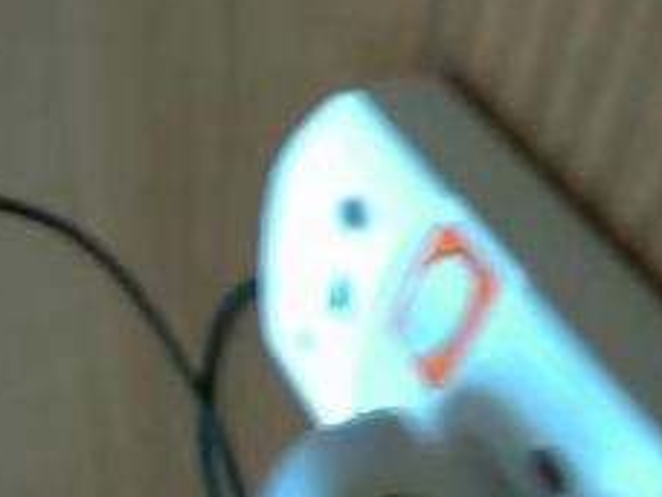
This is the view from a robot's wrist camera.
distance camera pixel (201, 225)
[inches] 12.4 inches
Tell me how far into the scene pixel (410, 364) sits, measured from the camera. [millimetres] 145 millimetres
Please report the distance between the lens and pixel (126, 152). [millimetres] 378 millimetres
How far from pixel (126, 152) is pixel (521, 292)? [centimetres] 27.6 centimetres
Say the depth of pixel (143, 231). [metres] 0.385 metres
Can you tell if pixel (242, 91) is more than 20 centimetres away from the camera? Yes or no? yes
